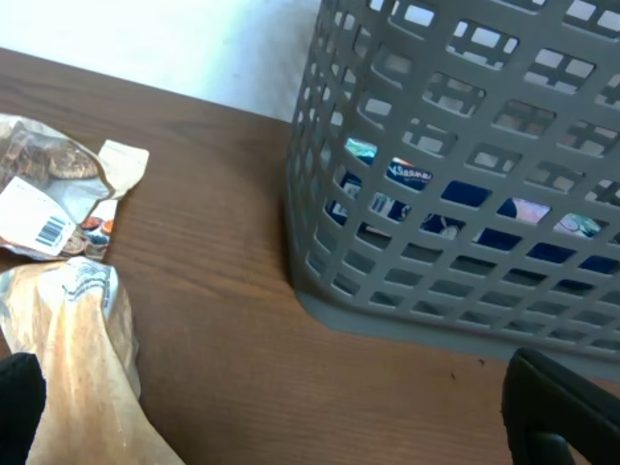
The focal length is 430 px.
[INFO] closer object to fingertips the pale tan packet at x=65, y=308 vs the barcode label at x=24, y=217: the pale tan packet
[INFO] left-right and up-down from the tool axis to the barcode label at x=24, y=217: left: 5.6 inches, down: 1.7 inches
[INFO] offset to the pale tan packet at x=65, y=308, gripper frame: left: 3.6 inches, down: 2.3 inches, forward: 4.1 inches
